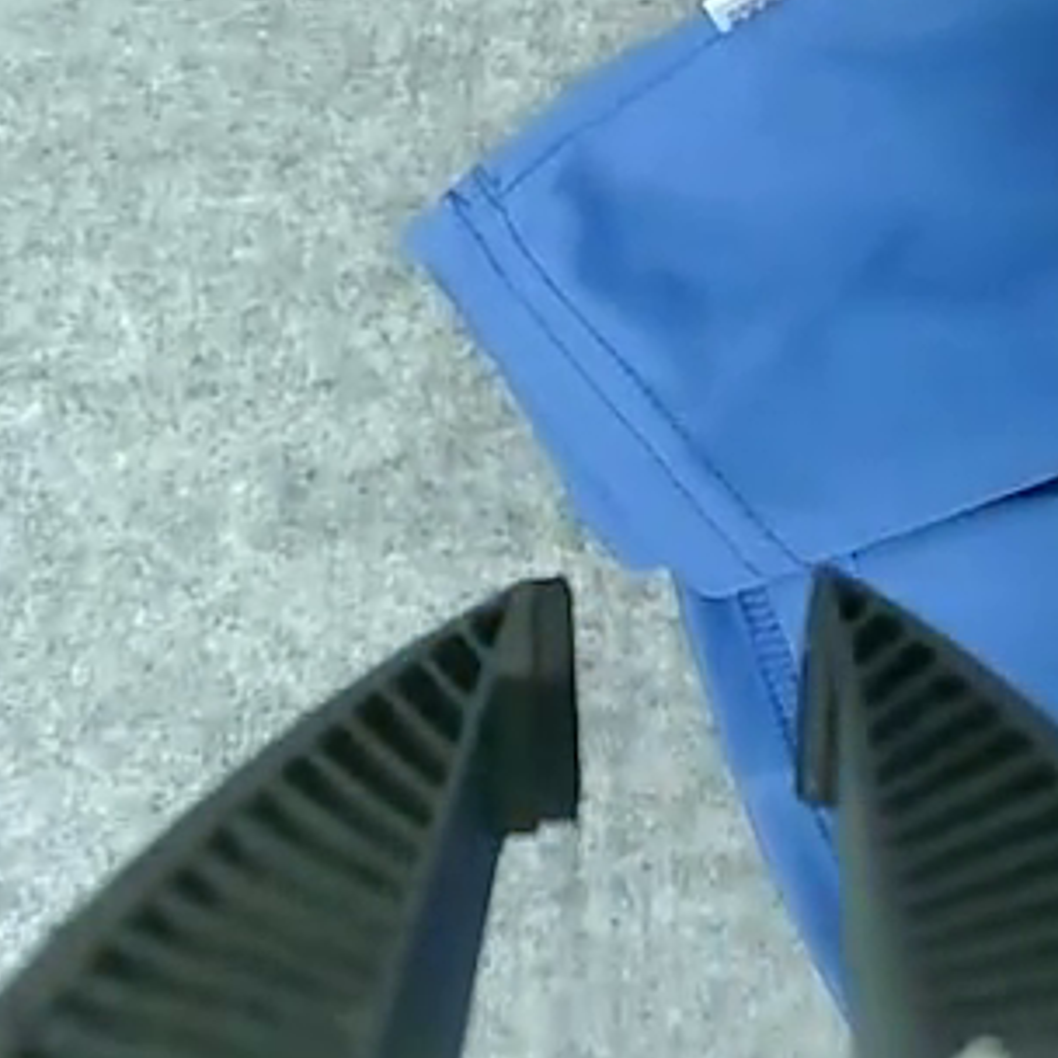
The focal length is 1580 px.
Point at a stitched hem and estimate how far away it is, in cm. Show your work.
Position in the image: (603, 405)
Endpoints: (425, 209), (729, 590)
Size in pixels = √((729 - 425)² + (590 - 209)²) = 487 px
True size ≈ 8.1 cm
Depth = focal length · true size / size in pixels = 1580 · 8.1 / 487 = 26.3 cm
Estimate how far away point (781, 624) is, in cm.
26.3
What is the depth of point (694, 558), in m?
0.26
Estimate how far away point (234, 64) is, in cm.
25.9
